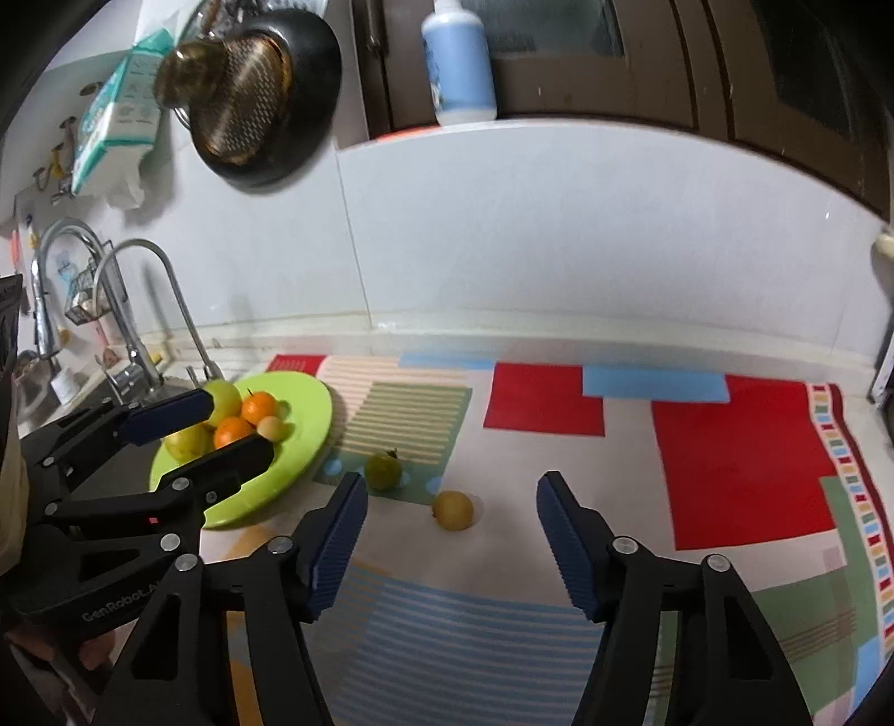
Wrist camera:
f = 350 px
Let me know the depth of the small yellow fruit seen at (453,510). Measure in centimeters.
20.1 cm

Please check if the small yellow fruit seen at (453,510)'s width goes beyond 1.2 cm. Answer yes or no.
yes

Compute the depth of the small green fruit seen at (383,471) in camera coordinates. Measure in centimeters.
23.5 cm

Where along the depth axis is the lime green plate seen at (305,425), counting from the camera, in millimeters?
299 mm

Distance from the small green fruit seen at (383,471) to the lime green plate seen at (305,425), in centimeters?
11.1 cm

